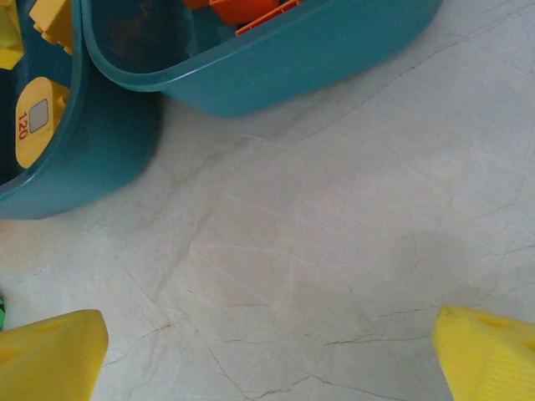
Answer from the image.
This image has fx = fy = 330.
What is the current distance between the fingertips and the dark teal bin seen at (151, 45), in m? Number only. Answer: 0.158
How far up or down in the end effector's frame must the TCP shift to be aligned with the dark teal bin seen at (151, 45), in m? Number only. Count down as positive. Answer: -0.070
